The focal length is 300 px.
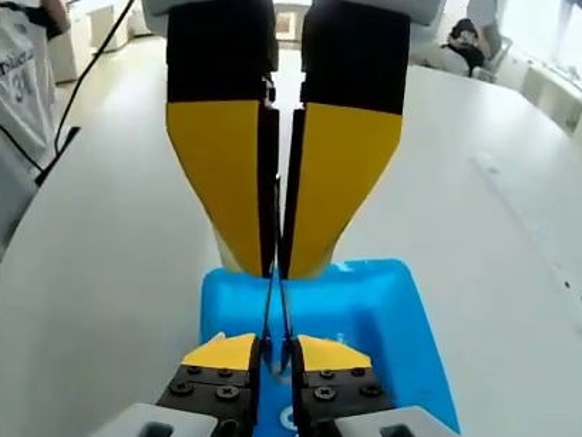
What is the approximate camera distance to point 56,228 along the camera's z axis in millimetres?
227

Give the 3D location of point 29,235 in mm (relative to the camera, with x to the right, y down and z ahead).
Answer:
(-258, 22, 214)

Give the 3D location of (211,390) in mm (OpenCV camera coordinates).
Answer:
(-21, 47, 69)

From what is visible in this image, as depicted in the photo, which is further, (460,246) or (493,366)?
(460,246)

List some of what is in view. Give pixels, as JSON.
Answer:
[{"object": "tweezers", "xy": [278, 281]}]

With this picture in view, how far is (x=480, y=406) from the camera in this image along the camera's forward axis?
0.15m

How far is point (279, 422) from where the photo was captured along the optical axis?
14.8 centimetres

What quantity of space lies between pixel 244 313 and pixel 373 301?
0.282 ft

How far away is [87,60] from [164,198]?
12.016 ft

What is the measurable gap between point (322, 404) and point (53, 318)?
217 millimetres

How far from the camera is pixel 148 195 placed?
0.890 ft

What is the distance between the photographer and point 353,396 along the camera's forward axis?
7.0 centimetres

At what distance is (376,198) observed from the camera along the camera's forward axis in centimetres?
29.8

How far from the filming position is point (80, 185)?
27.1 centimetres

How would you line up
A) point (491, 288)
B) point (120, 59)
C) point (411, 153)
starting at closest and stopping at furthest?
point (491, 288) → point (411, 153) → point (120, 59)

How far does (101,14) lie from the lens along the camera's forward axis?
8.185 ft

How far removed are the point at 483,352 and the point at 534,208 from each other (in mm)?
255

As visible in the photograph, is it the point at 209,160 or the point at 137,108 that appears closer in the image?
the point at 209,160
